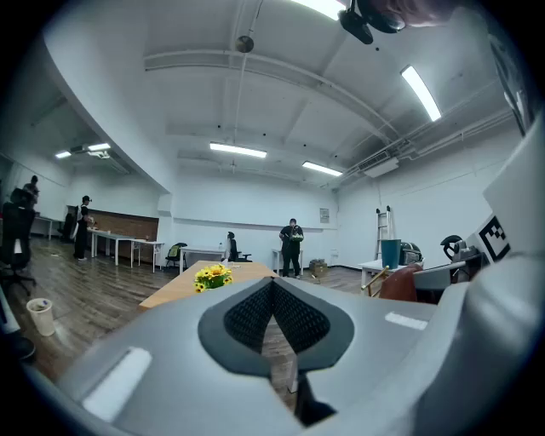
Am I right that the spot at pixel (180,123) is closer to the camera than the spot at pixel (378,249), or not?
Yes

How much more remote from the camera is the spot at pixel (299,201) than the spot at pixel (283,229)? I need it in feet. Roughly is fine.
3

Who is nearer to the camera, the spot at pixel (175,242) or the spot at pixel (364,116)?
spot at pixel (364,116)

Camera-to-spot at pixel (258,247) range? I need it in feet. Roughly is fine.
12

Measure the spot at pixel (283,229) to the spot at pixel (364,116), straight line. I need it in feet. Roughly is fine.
10

